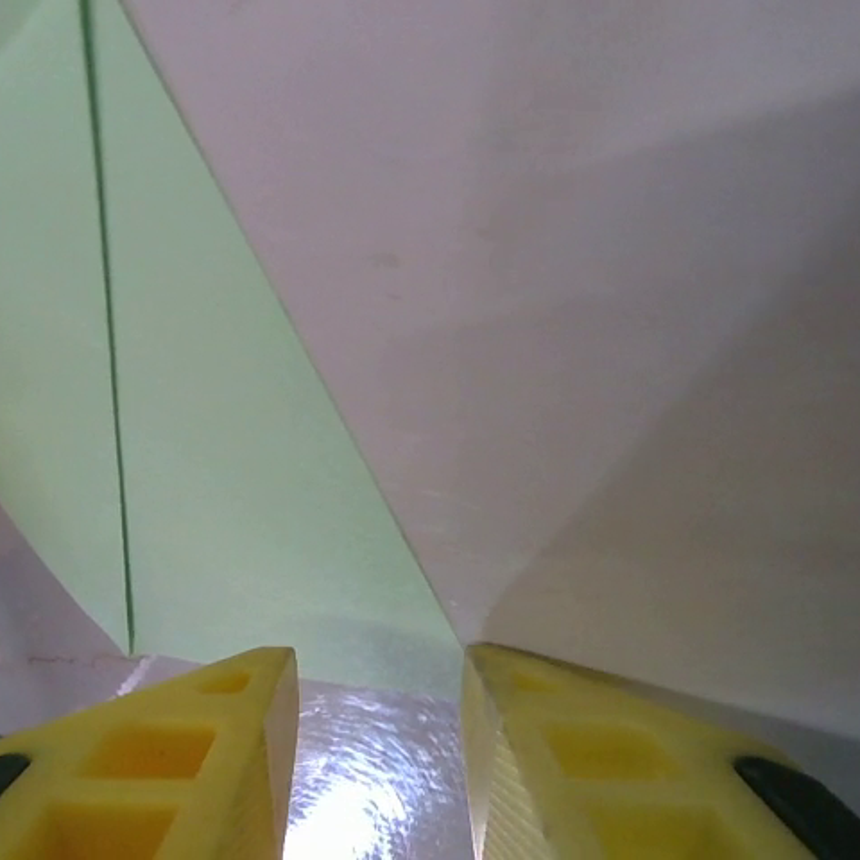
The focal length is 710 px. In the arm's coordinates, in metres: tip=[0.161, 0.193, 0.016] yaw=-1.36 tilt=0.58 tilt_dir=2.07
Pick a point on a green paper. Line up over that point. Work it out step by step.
Green paper: pixel (264, 538)
Where the gripper would land: (407, 645)
Offset right in the picture: about -0.025 m
Offset up in the picture: about 0.007 m
Picture right, in the arm's axes = (cos(yaw), sin(yaw)) = (cos(-1.36), sin(-1.36)) = (0.209, -0.978)
Picture up, in the arm's axes = (-sin(yaw), cos(yaw)) = (0.978, 0.209)
Move = offset right * picture right + offset up * picture up = -0.025 * (0.209, -0.978) + 0.007 * (0.978, 0.209) = (0.002, 0.026) m
Target = tip + move = (0.161, 0.193) + (0.002, 0.026) = (0.163, 0.219) m
Distance to move = sqrt(0.002^2 + 0.026^2) = 0.026 m
Lined up to begin with (within 0.02 m)? 0.026 >= 0.02, so no
